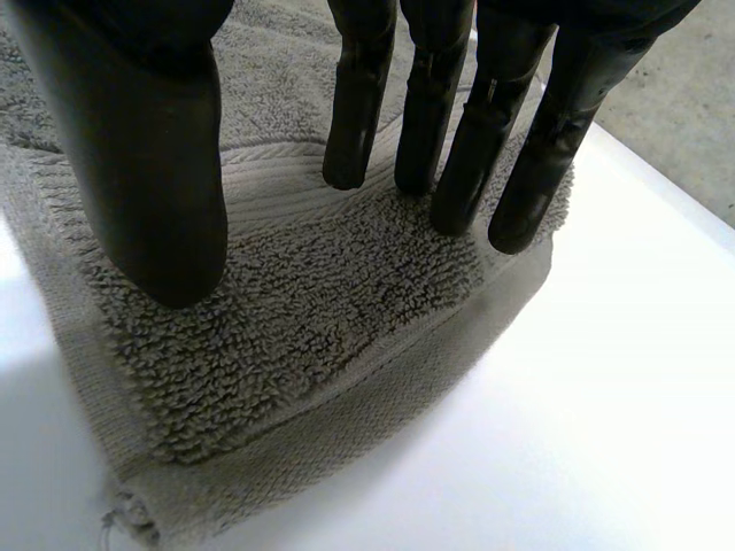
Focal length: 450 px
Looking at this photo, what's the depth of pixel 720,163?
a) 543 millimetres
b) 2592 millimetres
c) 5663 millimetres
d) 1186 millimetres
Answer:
a
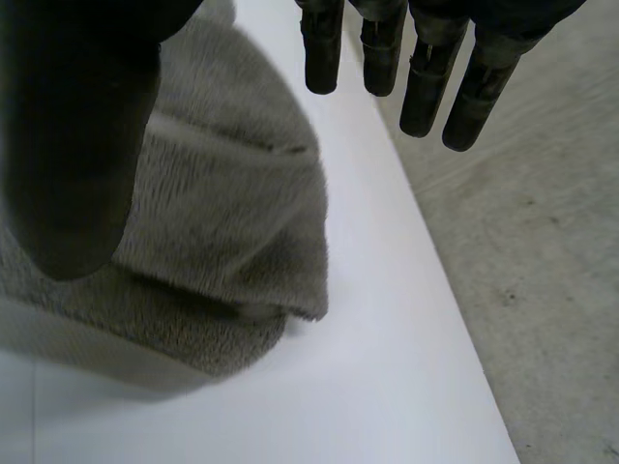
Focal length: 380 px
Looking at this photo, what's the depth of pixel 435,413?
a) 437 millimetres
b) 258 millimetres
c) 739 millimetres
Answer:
a
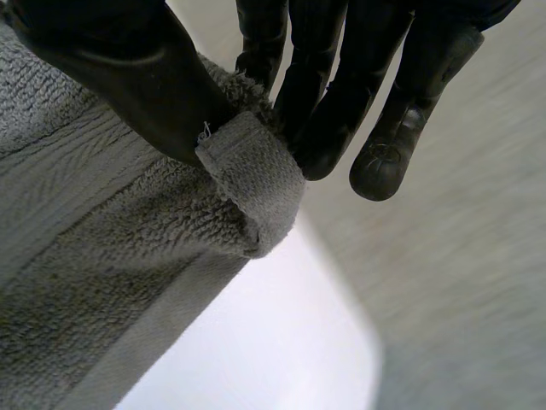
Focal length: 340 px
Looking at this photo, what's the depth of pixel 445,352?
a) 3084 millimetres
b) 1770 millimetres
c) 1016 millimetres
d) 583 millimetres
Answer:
d
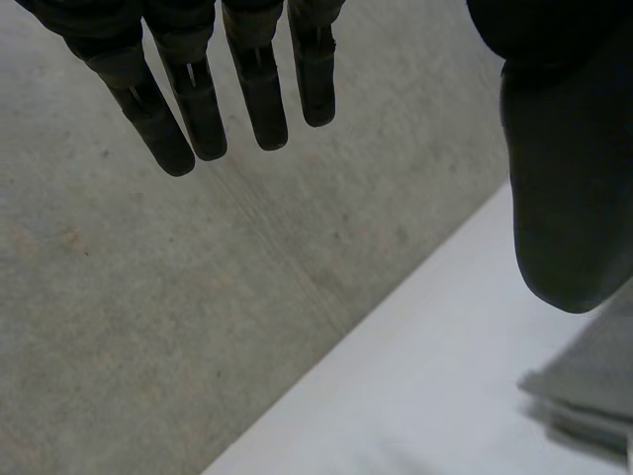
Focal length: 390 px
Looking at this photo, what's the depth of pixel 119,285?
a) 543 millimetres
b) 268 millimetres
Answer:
a
